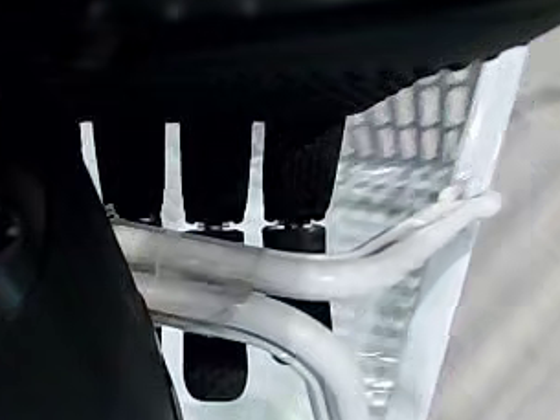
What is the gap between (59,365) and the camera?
6.6cm

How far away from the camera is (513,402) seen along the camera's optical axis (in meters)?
0.68

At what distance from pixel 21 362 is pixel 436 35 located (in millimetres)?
60

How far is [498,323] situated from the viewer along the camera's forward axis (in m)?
0.72

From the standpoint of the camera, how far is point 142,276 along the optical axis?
99mm

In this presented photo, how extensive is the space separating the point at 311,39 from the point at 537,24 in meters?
0.03

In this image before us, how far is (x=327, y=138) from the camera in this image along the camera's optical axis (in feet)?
0.35

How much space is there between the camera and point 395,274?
11.9 cm

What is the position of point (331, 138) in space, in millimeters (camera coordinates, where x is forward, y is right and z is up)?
(108, 9, 13)

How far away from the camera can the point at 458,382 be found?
2.209 ft

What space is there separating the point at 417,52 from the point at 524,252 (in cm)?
76.6

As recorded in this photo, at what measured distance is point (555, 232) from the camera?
79.7 cm

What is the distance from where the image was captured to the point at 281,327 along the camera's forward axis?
103 mm

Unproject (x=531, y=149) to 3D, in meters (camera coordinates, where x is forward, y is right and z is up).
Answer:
(0.850, 0.332, 0.075)

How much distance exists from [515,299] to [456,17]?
73.7cm

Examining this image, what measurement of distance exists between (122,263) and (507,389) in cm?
70.3

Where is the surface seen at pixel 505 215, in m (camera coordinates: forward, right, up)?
(0.792, 0.285, -0.013)

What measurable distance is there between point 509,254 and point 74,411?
76.5 centimetres
